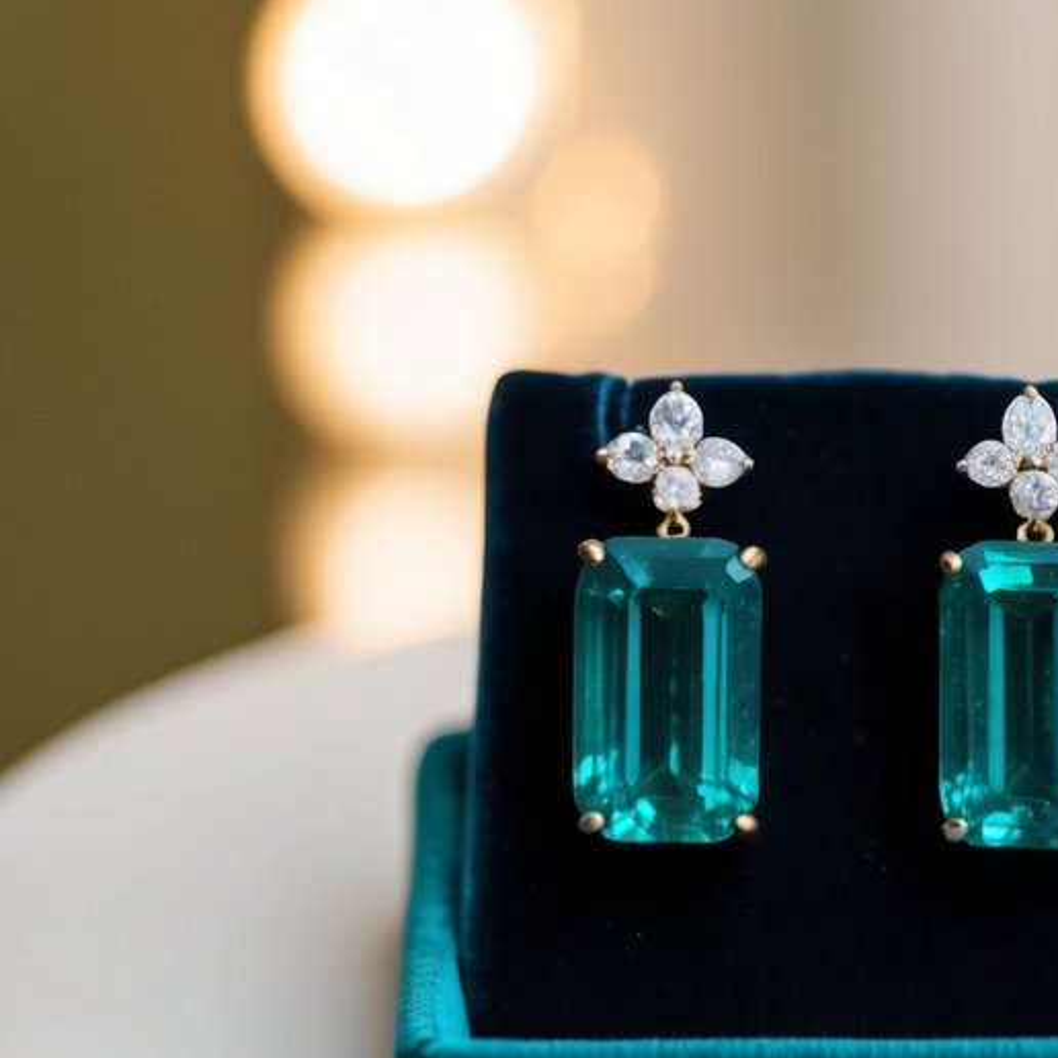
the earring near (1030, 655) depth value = 11.5 in
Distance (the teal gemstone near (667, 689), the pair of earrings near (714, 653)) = 0.2 in
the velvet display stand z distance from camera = 11.6 in
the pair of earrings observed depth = 11.5 in
